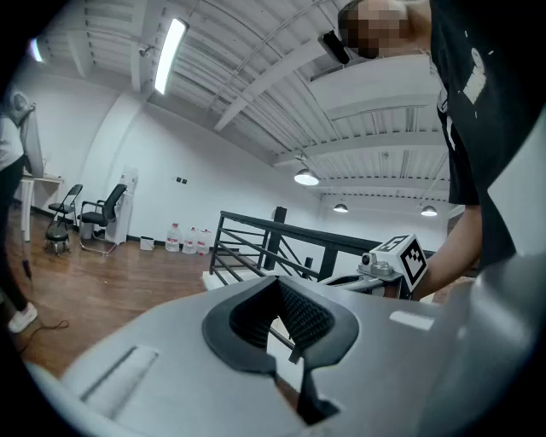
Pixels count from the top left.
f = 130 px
Operator: How do pixel 352,115 and pixel 336,154 compare, which is closer to the camera?
Robot: pixel 352,115
Operator: Pixel 182,185 vs pixel 207,230: is the first one farther from the camera? Answer yes or no.
Robot: No.
Operator: Pixel 181,148 — depth in centimeters? Round it.
Robot: 208
Operator: checking depth order, pixel 214,125 or pixel 345,123 nearer the camera?
Robot: pixel 345,123
Operator: how far between pixel 182,185 and pixel 207,230
Answer in centimeters. Round it.
Robot: 110
Operator: Compute the norm of the vector from pixel 181,148 to pixel 336,154. Answer in centimeters. Round it.
Robot: 334
Operator: Let me check the distance from pixel 345,123 to pixel 214,125. Answer in centimeters. Round it.
Robot: 278
